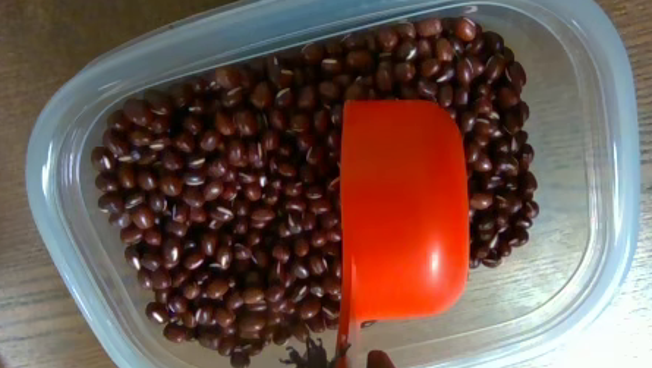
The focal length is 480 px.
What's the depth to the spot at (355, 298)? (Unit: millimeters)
107
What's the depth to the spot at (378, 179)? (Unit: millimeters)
108
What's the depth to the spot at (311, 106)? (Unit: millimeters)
144
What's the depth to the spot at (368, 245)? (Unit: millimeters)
106
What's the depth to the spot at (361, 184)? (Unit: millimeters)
108
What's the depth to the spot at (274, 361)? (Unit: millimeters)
161
